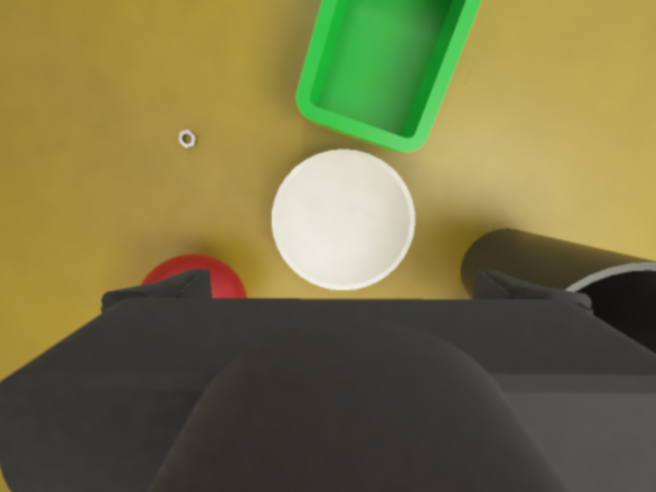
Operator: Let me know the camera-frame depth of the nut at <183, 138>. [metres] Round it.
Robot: About 0.22m
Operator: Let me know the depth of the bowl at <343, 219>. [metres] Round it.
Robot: About 0.23m
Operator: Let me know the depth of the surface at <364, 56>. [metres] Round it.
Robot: About 0.21m
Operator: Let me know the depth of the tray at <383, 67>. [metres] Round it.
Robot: About 0.21m
